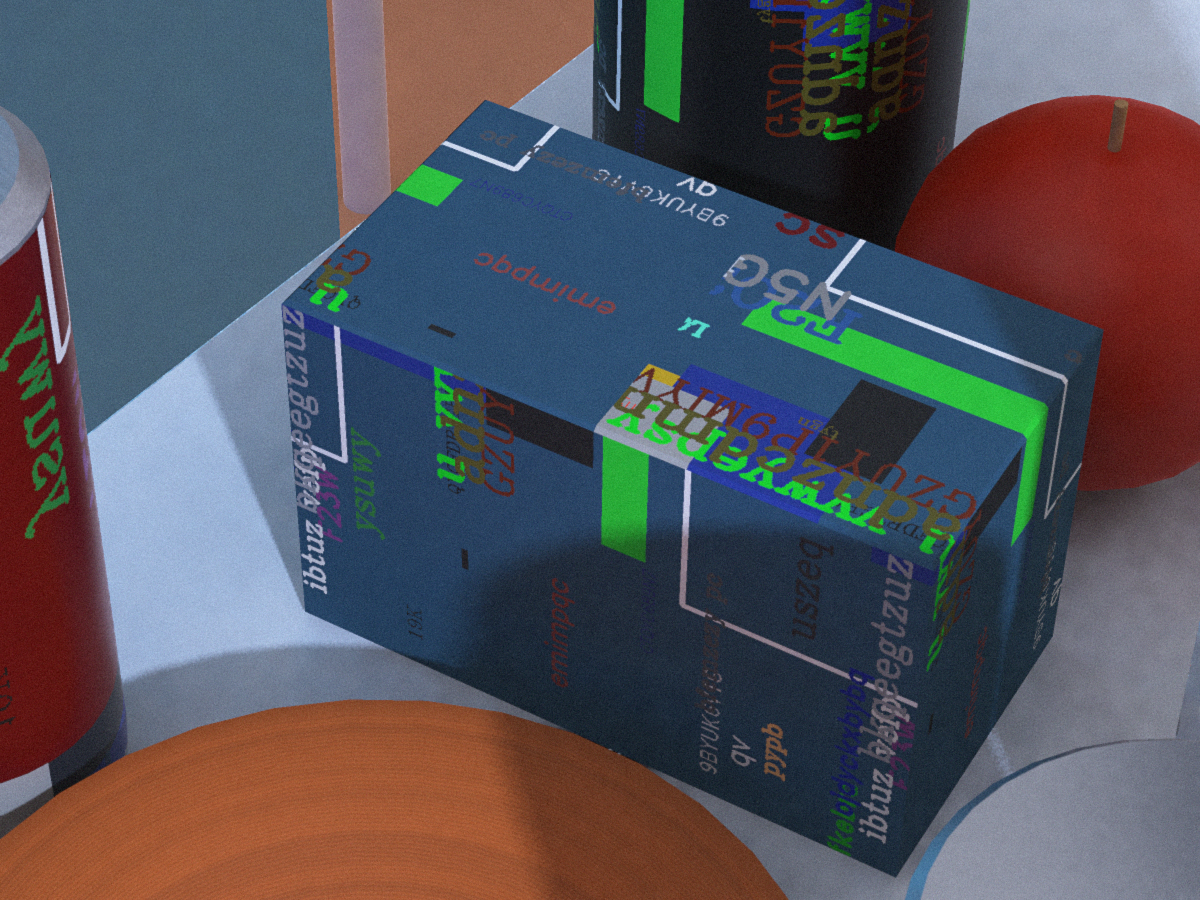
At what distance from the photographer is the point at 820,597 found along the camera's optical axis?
19.74 inches

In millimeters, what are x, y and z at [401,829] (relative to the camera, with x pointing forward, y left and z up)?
(530, 34, -64)

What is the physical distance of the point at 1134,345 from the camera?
558 millimetres

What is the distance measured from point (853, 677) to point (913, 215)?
11.4cm

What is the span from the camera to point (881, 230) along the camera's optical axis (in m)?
0.620

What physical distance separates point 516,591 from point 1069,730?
10.4cm

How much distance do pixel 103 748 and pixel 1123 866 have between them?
0.218 m

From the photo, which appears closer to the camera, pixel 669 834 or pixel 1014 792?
pixel 1014 792

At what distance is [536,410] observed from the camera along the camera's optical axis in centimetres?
50.9

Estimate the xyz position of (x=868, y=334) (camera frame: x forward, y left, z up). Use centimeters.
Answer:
(52.2, -4.5, 1.9)

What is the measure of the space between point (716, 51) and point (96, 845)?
18.7 centimetres

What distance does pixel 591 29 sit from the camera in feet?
6.394

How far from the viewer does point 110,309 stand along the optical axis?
1.090 meters

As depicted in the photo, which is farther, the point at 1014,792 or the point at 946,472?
the point at 946,472

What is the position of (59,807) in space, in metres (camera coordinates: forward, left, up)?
(0.520, 0.090, -0.059)

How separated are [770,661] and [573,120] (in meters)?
0.204

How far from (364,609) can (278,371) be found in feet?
0.253

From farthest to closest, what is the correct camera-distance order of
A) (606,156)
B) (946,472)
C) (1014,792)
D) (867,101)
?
(867,101)
(606,156)
(946,472)
(1014,792)

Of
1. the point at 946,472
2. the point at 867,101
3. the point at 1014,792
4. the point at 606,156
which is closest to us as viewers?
the point at 1014,792

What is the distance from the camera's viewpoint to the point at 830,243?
0.539 m

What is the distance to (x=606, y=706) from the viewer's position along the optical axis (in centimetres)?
54.9

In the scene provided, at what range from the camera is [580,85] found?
2.286 feet
